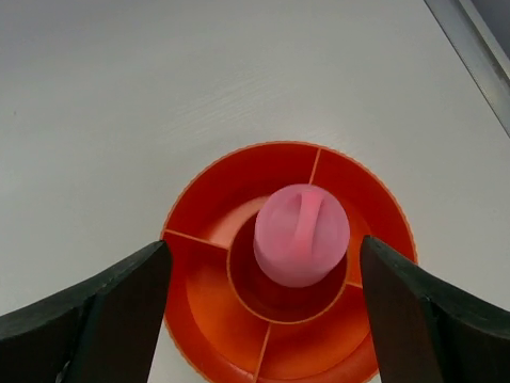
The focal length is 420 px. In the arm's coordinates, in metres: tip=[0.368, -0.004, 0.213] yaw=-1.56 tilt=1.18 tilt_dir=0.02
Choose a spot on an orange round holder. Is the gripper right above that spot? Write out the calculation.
Orange round holder: pixel (261, 331)
Where the gripper would land: (281, 291)
Error right in the image ≈ -0.011 m
Error up in the image ≈ -0.028 m
Image right, in the arm's axes = (cos(yaw), sin(yaw)) = (cos(-1.56), sin(-1.56)) = (0.011, -1.000)
Image up, in the arm's axes = (-sin(yaw), cos(yaw)) = (1.000, 0.011)
Move = error right * image right + error up * image up = -0.011 * (0.011, -1.000) + (-0.028) * (1.000, 0.011) = (-0.028, 0.011) m
New position = tip + move = (0.368, -0.004) + (-0.028, 0.011) = (0.340, 0.007) m
Distance to move = sqrt((-0.028)^2 + 0.011^2) = 0.030 m
Lined up (within 0.02 m)? 0.030 >= 0.02, so no
